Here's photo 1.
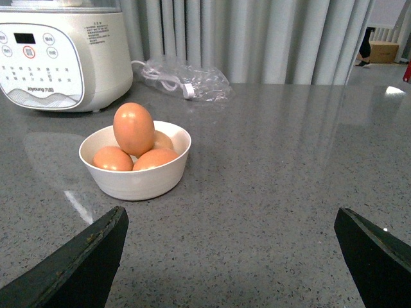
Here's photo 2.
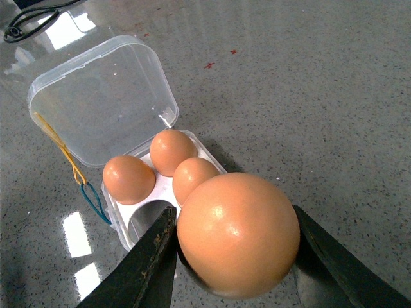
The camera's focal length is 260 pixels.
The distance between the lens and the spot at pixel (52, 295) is 22.7 centimetres.
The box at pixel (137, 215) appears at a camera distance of 22.0 centimetres.
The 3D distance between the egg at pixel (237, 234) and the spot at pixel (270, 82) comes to 29.4 centimetres.
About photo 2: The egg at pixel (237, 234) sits 7.3 centimetres from the camera.
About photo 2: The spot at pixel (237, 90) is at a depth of 34.0 centimetres.
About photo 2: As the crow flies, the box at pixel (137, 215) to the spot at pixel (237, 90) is 20.9 centimetres.
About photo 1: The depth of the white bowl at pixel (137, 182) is 24.0 centimetres.
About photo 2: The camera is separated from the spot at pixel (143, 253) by 7.0 centimetres.
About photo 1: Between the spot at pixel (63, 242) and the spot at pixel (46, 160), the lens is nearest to the spot at pixel (63, 242).
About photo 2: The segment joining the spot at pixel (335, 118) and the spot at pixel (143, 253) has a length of 25.6 centimetres.
